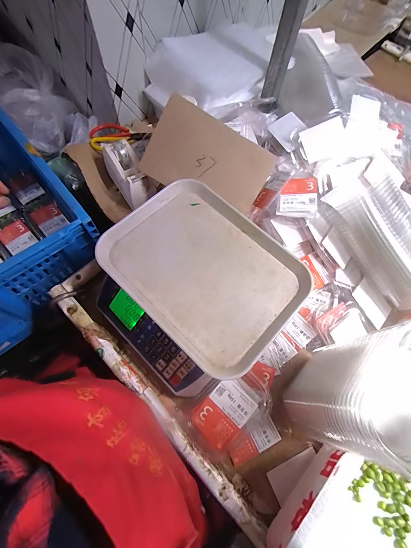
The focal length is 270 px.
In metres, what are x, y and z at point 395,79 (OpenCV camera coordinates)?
(0.599, -0.613, 0.844)

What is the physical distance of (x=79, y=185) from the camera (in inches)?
22.58

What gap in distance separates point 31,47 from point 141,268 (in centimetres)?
73.6

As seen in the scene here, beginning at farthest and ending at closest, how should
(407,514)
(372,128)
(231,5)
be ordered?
1. (231,5)
2. (372,128)
3. (407,514)

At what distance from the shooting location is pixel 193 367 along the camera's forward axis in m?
0.383

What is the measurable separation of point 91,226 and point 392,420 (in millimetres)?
496

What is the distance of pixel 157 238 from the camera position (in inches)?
16.77

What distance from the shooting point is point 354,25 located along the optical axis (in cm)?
97.3

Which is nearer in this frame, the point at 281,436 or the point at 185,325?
the point at 185,325

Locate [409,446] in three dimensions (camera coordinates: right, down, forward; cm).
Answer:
(18.4, 15.6, 24.2)

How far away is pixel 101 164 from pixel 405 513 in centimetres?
77.1

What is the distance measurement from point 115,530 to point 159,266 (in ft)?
0.958

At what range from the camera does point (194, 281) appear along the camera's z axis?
0.399m

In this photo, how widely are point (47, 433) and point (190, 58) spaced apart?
2.240 ft

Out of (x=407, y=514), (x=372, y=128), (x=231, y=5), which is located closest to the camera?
(x=407, y=514)

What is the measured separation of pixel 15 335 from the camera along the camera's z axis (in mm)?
564

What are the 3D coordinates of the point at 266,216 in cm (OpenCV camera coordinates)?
(11.2, -10.6, 49.4)

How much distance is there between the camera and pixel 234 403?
0.385 m

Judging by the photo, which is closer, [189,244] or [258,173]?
[189,244]

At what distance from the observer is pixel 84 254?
1.769 ft

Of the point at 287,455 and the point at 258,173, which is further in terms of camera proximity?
the point at 258,173

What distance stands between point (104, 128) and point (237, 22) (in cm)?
41.6

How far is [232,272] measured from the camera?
408 mm
